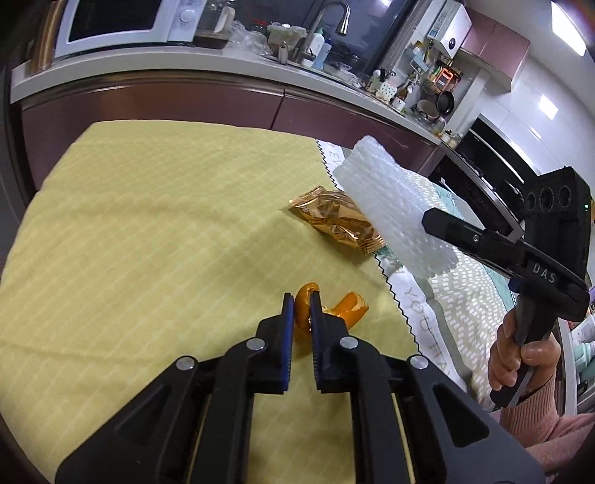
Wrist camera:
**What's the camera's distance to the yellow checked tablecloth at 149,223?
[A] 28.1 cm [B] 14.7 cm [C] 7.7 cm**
B

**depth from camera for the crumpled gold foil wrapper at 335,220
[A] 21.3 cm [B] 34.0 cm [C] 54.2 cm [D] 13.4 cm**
A

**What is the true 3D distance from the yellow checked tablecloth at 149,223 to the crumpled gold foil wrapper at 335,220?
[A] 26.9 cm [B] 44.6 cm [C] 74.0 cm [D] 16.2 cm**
D

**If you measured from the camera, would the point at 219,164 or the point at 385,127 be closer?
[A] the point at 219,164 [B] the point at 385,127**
A

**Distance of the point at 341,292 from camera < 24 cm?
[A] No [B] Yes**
B

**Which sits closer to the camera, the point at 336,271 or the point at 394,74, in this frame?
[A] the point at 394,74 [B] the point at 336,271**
B

